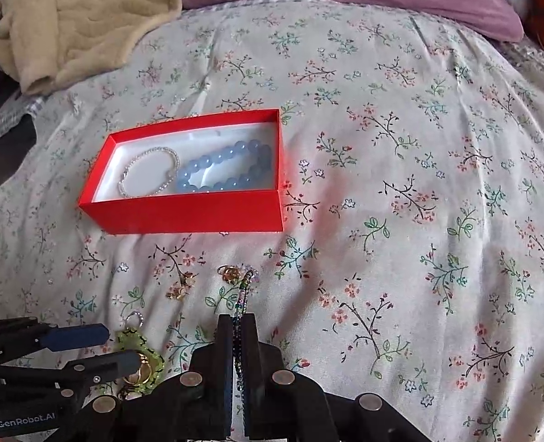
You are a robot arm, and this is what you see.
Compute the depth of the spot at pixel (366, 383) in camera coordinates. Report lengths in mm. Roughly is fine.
161mm
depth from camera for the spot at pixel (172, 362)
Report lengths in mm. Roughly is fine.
185mm
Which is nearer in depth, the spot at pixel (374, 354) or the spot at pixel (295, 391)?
The spot at pixel (295, 391)
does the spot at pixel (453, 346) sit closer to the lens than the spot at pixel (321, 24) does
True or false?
True
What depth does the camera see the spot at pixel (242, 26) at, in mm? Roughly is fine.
375mm
